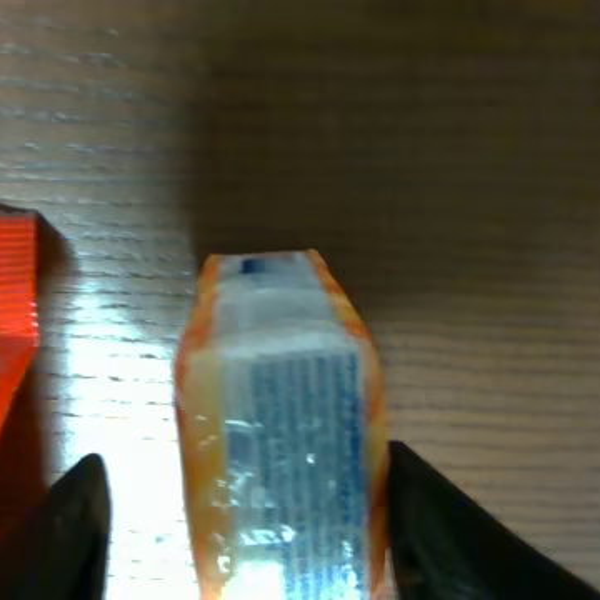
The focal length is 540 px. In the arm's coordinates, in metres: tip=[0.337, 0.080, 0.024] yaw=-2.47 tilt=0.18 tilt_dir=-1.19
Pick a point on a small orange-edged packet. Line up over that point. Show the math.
Small orange-edged packet: at (280, 410)
Spot straight below the gripper: (232, 496)
Gap right in the image ~ 0.006 m
Gap up in the image ~ 0.025 m
Image right, in the arm's axes = (cos(yaw), sin(yaw)) = (cos(-2.47), sin(-2.47)) = (-0.783, -0.622)
Image up, in the arm's axes = (-sin(yaw), cos(yaw)) = (0.622, -0.783)
Move = gap right * image right + gap up * image up = 0.006 * (-0.783, -0.622) + 0.025 * (0.622, -0.783) = (0.011, -0.023) m
New position = tip + move = (0.337, 0.080) + (0.011, -0.023) = (0.348, 0.057) m
Distance to move = sqrt(0.011**2 + (-0.023)**2) = 0.025 m
Lined up already (within 0.02 m)? 0.025 >= 0.02, so no
